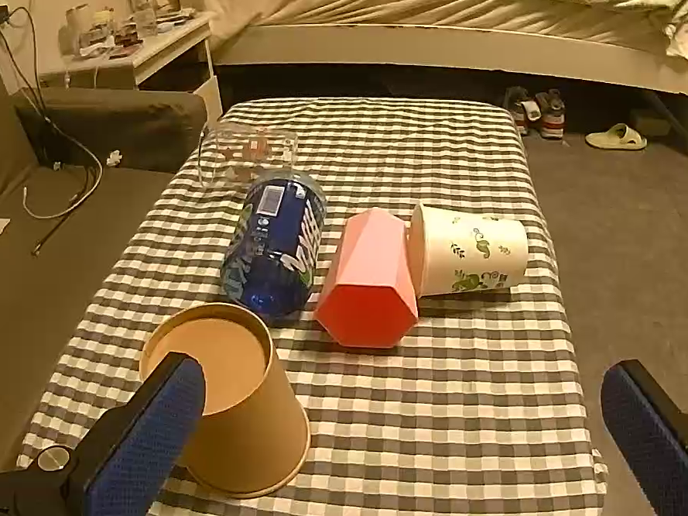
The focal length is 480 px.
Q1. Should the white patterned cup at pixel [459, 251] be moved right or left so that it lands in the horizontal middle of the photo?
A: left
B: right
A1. A

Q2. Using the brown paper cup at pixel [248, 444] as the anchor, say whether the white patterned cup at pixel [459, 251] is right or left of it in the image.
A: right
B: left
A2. A

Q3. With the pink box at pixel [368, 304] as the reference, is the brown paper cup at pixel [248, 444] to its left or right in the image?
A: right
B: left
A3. B

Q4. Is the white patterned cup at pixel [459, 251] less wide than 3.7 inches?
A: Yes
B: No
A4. A

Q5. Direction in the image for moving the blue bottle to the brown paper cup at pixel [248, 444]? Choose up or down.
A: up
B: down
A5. B

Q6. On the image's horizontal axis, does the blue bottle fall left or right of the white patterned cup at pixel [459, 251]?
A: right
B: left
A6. B

